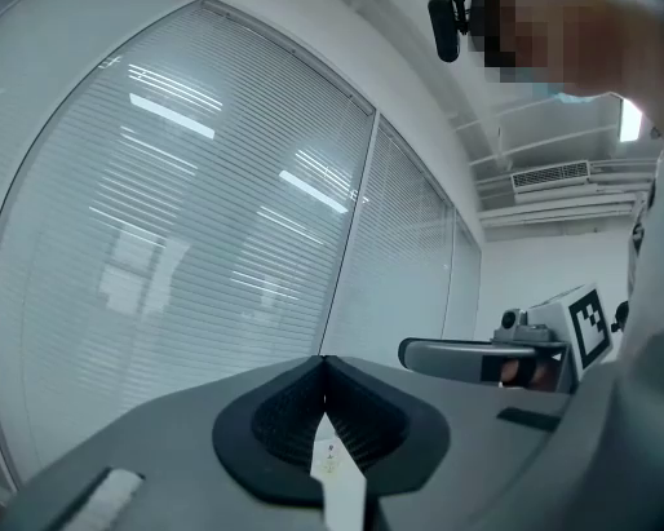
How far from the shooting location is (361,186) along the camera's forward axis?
811mm

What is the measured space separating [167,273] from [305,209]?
0.463 meters

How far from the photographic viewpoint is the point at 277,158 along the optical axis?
23.08 inches

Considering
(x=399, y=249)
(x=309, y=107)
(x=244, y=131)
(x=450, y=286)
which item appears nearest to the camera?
(x=244, y=131)

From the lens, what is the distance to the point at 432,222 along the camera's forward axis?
125.0 centimetres

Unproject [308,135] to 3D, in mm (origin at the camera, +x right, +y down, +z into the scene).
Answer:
(-86, -504, 663)

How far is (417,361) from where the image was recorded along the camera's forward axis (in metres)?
0.133

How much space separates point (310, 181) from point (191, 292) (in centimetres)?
53.0

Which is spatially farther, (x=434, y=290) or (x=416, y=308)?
(x=434, y=290)

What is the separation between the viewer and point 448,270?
140.6 cm

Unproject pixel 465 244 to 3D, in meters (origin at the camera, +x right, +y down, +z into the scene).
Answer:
(1.309, -0.198, 1.719)

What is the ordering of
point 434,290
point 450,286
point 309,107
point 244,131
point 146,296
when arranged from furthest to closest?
point 450,286
point 434,290
point 309,107
point 244,131
point 146,296

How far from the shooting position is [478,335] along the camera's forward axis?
79.64 inches

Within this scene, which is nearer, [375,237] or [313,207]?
[313,207]

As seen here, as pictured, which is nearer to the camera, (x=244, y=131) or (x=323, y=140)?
(x=244, y=131)

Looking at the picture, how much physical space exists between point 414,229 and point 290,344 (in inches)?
36.04

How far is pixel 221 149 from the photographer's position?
47.3 cm

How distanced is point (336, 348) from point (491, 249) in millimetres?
2616

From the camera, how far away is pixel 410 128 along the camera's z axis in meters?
1.158

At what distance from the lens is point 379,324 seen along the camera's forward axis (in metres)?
0.868

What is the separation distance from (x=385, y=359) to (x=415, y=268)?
529 mm

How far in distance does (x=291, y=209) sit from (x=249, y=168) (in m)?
0.186

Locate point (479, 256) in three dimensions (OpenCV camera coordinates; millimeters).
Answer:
(1814, -105, 2100)
